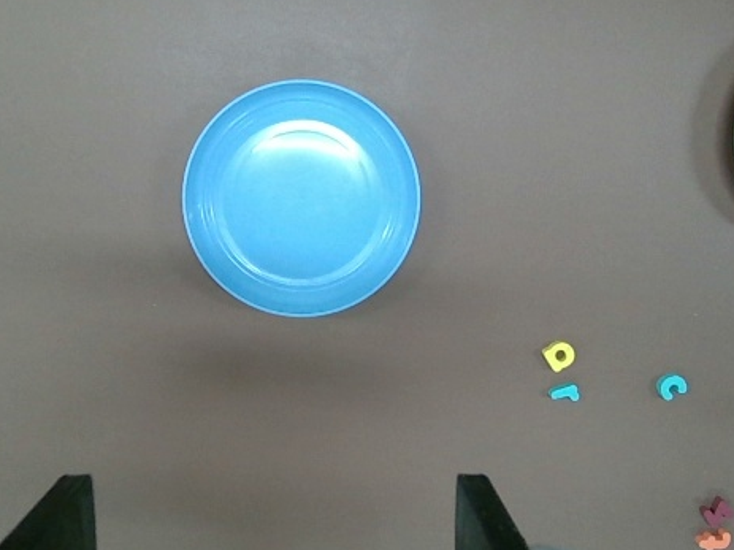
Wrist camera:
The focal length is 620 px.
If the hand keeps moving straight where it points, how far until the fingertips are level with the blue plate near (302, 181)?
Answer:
37.2 cm
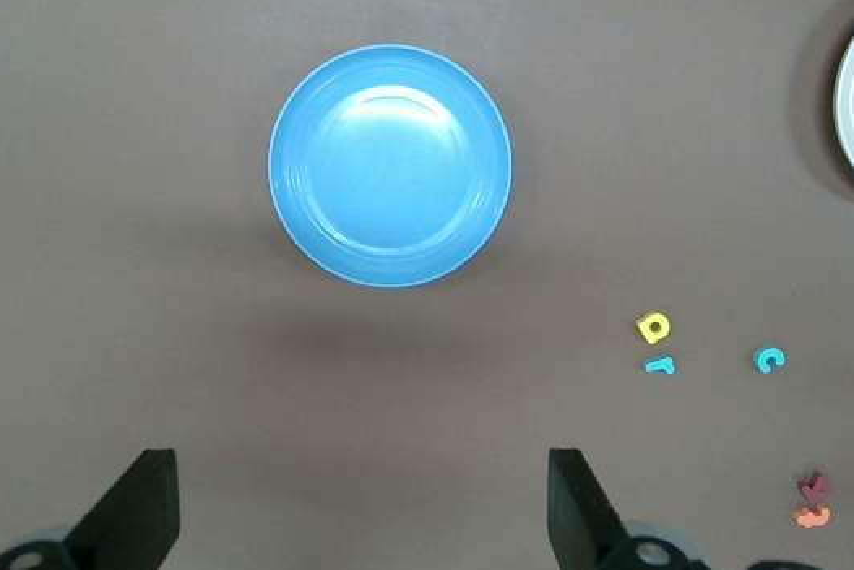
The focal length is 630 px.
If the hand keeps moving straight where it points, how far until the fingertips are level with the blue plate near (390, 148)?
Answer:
37.2 cm
